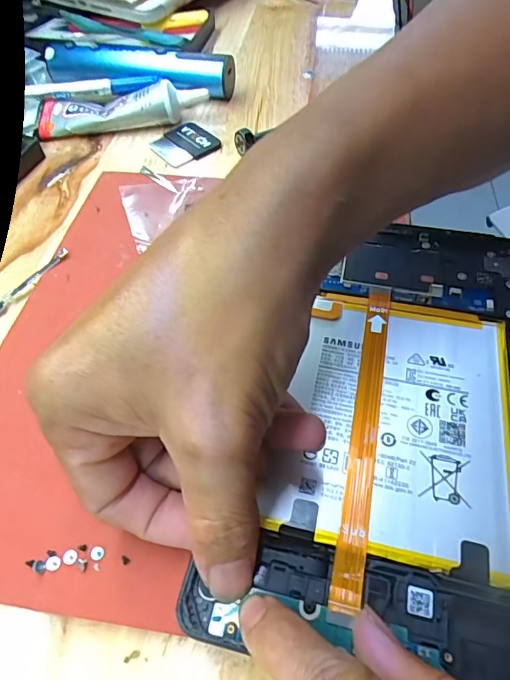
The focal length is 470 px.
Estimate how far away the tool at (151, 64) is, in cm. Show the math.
Opposite edges: (43, 54), (235, 79)
Physical span across the line of sight ≈ 15.2 cm
Span in pixels = √((235 - 43)² + (79 - 54)²) = 194 px
Depth = focal length · physical span / span in pixels = 470 · 15.2 / 194 = 36.8 cm
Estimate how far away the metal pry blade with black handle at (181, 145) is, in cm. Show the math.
Opposite edges: (150, 146), (221, 144)
Physical span across the line of sight ≈ 5.1 cm
Span in pixels = √((221 - 150)² + (146 - 144)²) = 71 px
Depth = focal length · physical span / span in pixels = 470 · 5.1 / 71 = 33.8 cm
